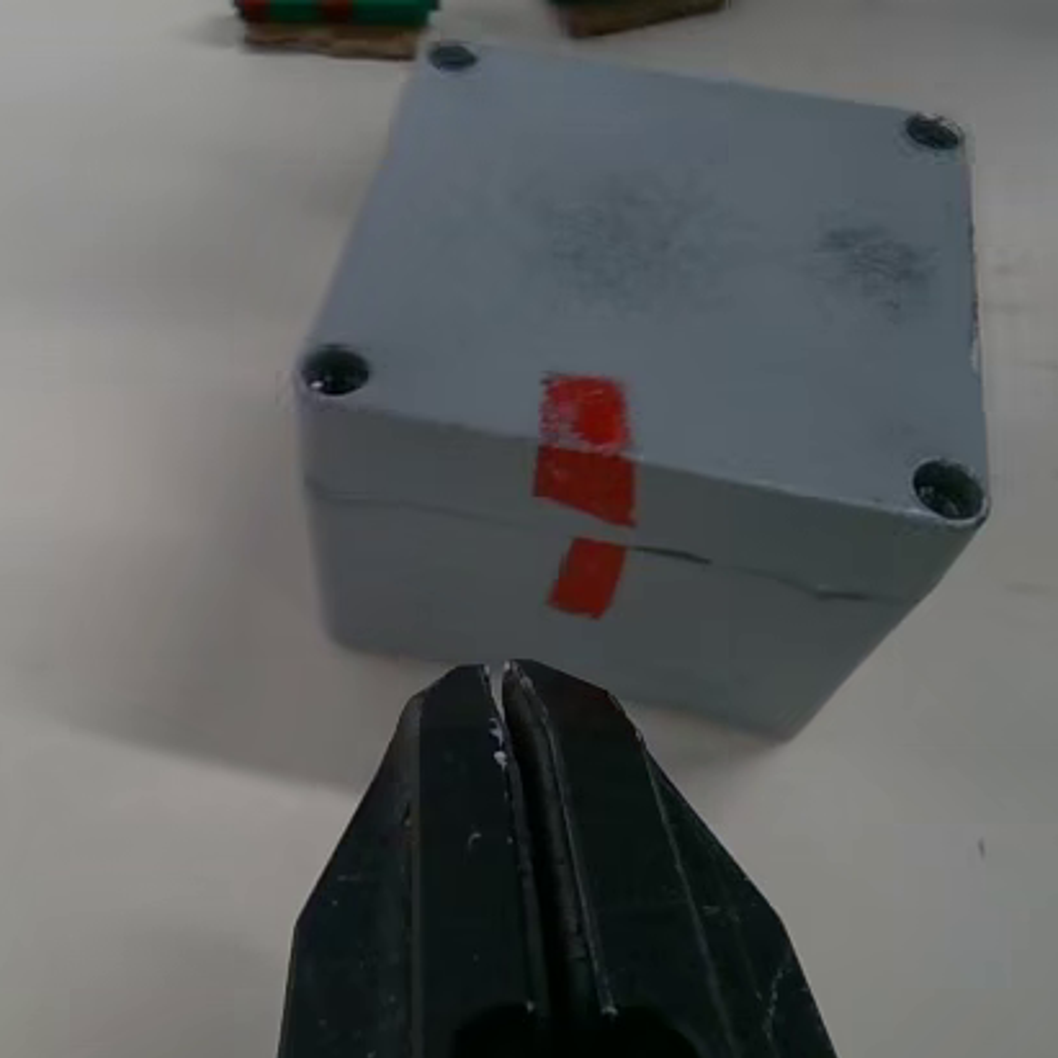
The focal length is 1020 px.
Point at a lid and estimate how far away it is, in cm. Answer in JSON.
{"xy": [686, 256], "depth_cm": 13.3}
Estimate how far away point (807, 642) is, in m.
0.14
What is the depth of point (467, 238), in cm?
13.4
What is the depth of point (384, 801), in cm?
7.2
